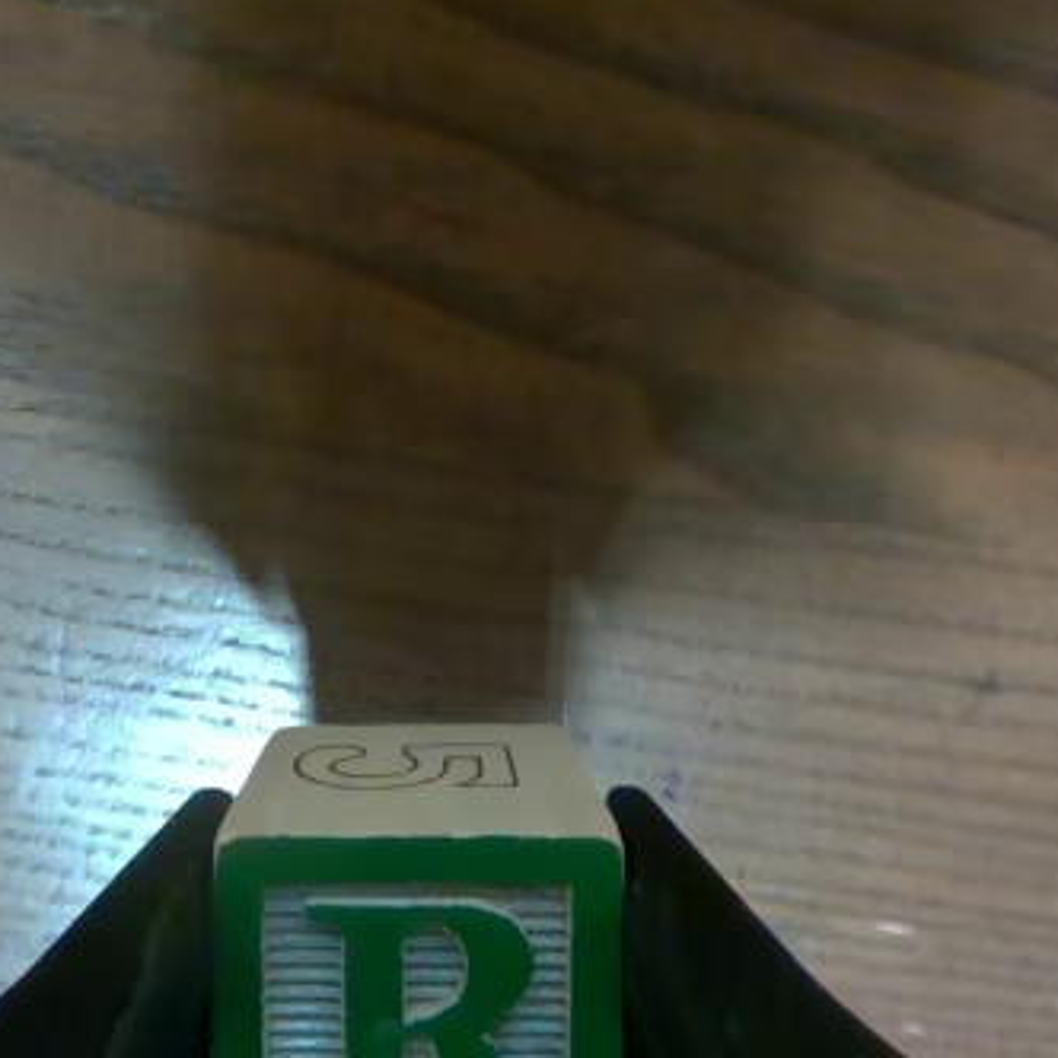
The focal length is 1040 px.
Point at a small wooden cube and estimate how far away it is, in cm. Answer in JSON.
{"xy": [415, 849], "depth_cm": 7.1}
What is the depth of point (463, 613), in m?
0.12
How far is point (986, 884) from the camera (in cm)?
13.0
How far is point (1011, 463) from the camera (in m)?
0.11
